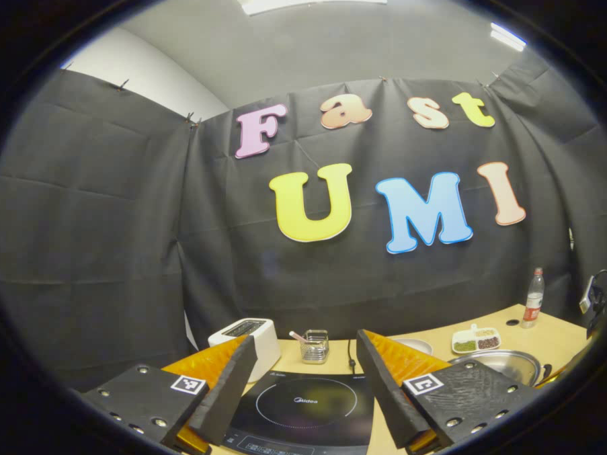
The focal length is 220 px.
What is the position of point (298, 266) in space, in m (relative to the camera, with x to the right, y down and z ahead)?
(-0.019, 0.176, 0.844)

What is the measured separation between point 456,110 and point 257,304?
1.466 m

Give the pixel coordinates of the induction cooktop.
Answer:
(303,404)

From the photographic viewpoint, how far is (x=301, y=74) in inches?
75.88

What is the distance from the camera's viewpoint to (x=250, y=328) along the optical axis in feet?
1.913

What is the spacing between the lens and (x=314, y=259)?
2.729 ft

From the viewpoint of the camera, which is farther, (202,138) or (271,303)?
(202,138)

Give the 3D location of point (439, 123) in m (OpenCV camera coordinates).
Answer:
(0.646, -0.573, 0.764)

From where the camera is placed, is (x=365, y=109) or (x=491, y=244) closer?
(x=491, y=244)

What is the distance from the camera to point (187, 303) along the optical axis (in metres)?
0.925

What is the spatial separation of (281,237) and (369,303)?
464 millimetres

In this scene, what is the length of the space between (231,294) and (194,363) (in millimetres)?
880

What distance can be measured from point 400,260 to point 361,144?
0.577 m

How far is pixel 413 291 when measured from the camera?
0.725m

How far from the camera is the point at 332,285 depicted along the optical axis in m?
0.805

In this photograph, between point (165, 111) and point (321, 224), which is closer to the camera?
point (321, 224)

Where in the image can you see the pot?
(499,364)

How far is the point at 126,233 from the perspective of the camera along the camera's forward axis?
0.717 m

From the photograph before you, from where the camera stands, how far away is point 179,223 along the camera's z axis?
1016 mm
